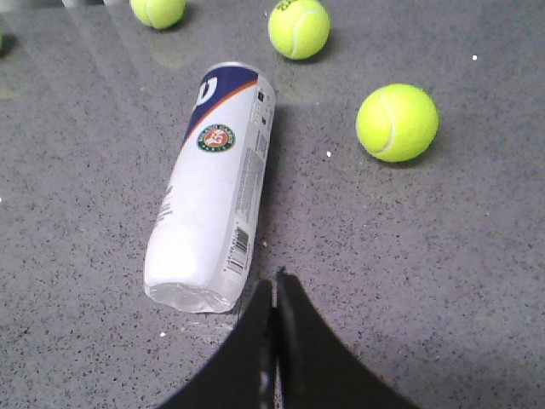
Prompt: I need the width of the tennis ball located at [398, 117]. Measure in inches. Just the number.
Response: 2.5

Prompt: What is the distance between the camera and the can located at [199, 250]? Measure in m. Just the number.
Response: 0.260

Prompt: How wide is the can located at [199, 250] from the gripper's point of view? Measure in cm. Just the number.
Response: 6.6

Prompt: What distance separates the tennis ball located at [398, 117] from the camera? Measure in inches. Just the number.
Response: 12.9

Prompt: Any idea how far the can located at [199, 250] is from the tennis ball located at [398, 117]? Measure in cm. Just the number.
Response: 18.6

